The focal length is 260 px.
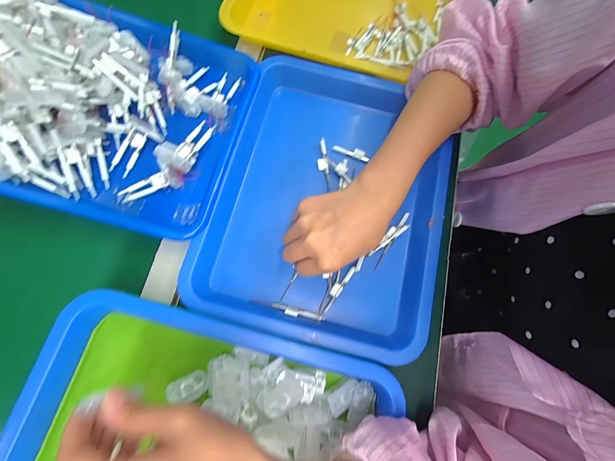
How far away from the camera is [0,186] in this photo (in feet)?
0.86

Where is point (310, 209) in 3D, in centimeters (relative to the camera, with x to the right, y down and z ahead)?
(0.3, -2.0, 24.7)

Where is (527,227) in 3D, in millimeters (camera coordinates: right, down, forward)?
(192, -3, 230)

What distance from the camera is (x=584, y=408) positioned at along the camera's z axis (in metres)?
0.17

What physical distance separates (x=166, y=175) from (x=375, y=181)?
0.23m

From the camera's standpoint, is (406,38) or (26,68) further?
(406,38)

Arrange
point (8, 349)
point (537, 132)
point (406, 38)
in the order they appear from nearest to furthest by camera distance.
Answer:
point (537, 132) < point (406, 38) < point (8, 349)

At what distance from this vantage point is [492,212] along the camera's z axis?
0.899 ft

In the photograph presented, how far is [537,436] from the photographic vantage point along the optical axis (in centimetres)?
22.8

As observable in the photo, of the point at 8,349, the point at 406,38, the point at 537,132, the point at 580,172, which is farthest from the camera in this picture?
the point at 8,349

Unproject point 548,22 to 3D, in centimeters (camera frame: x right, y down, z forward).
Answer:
(18.2, -15.7, 20.0)

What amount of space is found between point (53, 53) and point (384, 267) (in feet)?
1.31

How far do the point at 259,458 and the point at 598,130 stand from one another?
310 mm

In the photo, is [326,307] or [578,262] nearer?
[578,262]

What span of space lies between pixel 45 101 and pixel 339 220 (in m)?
0.28

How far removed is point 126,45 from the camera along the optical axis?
1.039 feet

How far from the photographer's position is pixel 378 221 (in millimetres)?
241

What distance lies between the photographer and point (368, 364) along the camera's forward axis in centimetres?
25.4

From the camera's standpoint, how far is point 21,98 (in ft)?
0.72

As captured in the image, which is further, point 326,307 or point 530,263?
point 326,307

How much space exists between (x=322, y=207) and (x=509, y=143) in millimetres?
247

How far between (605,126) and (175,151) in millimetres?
357

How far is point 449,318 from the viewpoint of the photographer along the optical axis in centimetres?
35.5
